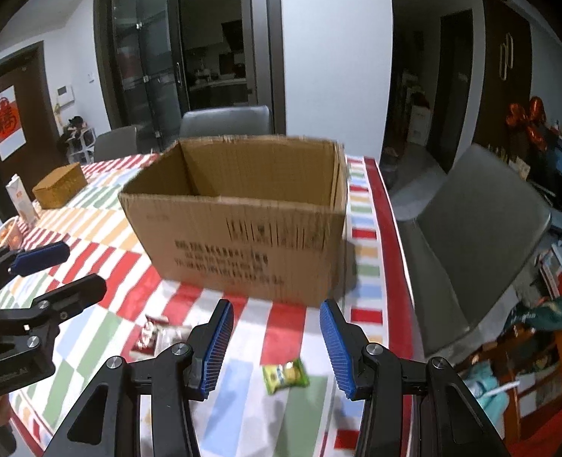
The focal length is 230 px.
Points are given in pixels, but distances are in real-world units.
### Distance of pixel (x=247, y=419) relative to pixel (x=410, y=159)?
Around 292.9 cm.

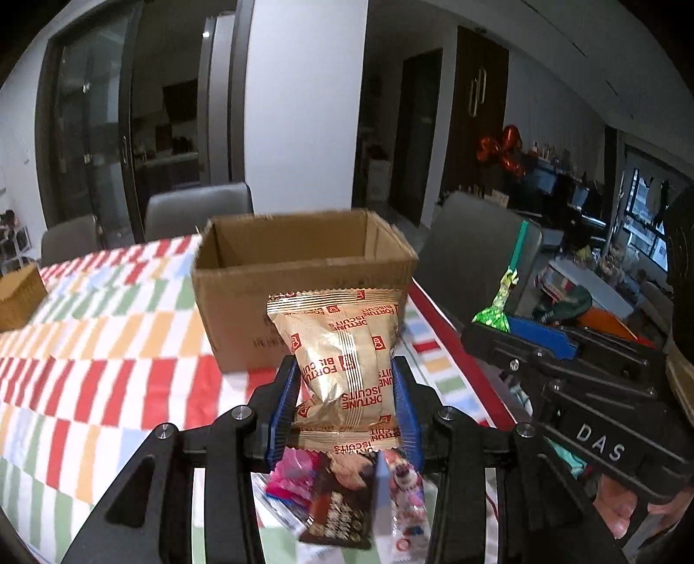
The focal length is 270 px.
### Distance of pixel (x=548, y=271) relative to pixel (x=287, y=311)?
Around 210.1 cm.

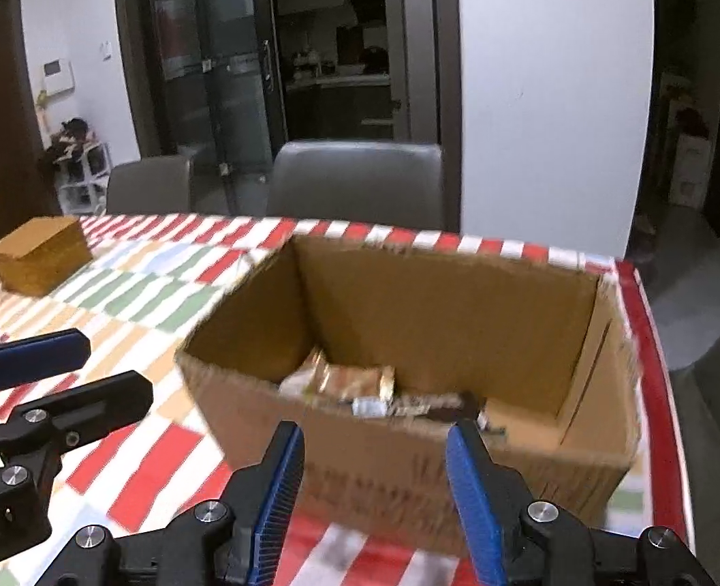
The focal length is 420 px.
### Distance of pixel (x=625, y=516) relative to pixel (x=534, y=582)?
Around 26.3 cm.

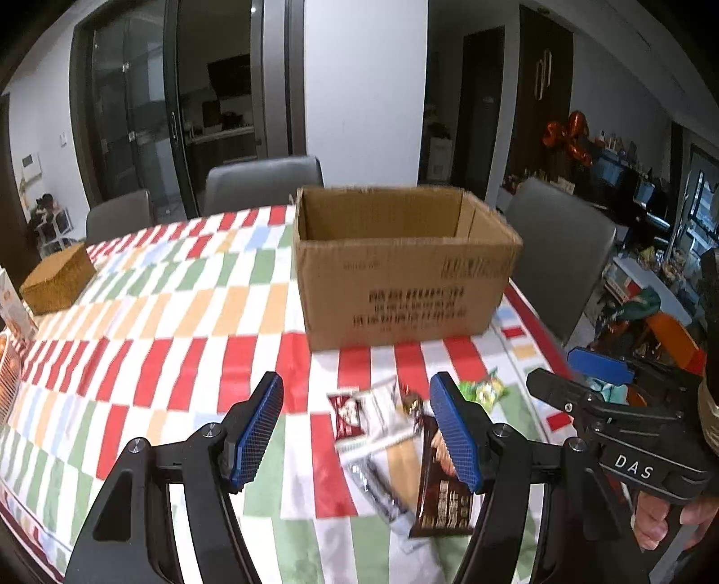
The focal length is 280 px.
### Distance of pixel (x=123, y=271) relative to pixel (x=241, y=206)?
Around 38.8 cm.

